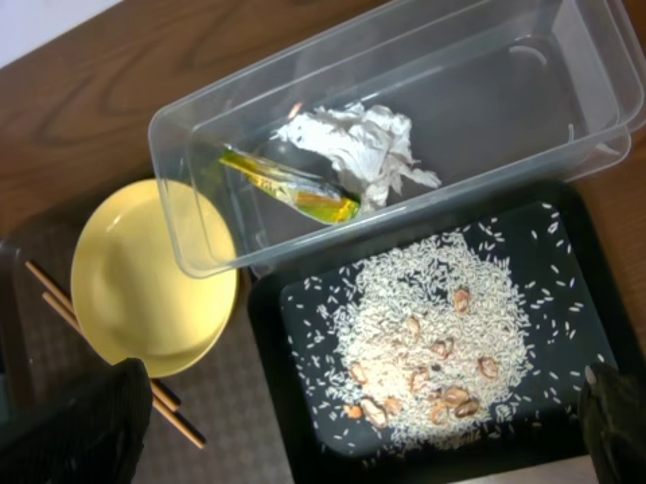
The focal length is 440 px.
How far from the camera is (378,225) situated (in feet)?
1.177

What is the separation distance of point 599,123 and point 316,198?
22.9 cm

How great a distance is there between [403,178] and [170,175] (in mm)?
183

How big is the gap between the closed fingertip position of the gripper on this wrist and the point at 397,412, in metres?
0.287

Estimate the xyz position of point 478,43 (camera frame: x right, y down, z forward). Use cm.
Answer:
(13.1, -16.7, 35.5)

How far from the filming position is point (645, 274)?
0.996ft

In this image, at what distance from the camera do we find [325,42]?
32.1 centimetres

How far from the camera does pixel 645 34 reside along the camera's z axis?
315 mm

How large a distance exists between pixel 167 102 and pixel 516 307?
38.5cm

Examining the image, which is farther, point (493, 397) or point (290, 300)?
point (290, 300)

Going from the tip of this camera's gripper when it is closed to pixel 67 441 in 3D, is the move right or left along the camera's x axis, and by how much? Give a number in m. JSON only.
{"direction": "left", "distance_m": 0.048}

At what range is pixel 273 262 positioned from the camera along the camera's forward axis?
392mm

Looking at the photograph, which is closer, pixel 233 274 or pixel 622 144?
pixel 622 144

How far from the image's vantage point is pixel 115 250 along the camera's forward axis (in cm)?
46.1

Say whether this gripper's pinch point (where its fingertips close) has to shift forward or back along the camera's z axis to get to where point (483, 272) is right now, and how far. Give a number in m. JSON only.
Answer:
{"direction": "forward", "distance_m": 0.246}

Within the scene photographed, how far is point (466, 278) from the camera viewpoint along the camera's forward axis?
1.132 feet

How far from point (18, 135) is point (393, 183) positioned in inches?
17.48

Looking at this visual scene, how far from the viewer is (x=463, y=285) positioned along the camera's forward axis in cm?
34.5

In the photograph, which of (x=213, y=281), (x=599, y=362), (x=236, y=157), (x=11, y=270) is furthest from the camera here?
(x=11, y=270)

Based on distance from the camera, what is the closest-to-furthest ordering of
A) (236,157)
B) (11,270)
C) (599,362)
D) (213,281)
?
(599,362) → (236,157) → (213,281) → (11,270)

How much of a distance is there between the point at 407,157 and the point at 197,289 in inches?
9.18

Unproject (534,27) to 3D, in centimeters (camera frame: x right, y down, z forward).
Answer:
(17.3, -17.6, 34.1)

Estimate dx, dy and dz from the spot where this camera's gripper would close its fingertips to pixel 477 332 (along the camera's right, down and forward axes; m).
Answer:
(0.115, 0.038, 0.245)

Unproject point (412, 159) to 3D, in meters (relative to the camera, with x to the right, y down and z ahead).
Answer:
(0.073, -0.067, 0.351)

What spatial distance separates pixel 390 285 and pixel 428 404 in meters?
0.100

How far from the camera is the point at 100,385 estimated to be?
85 mm

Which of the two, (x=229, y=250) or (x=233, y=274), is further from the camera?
(x=233, y=274)
